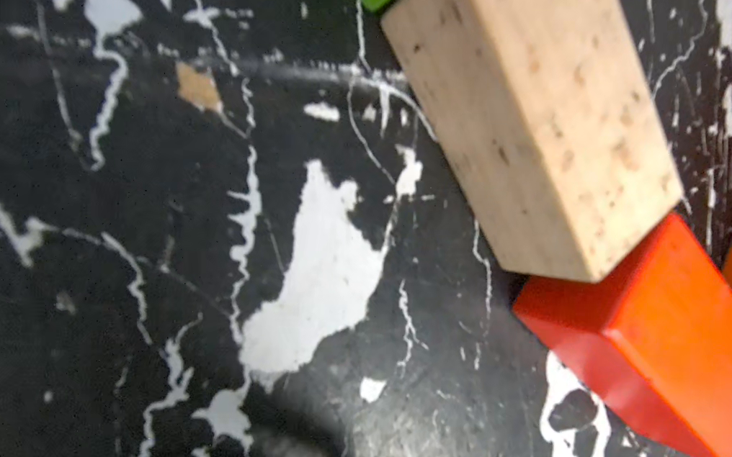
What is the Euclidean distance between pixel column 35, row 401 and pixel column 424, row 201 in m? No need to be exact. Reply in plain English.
Around 0.08m.
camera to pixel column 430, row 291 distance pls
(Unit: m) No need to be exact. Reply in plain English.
About 0.11m from the camera.
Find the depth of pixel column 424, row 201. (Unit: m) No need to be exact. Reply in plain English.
About 0.11m from the camera.
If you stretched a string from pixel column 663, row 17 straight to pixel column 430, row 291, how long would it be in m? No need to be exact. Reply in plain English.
Roughly 0.10m.
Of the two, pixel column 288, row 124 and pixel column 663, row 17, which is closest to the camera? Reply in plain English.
pixel column 288, row 124
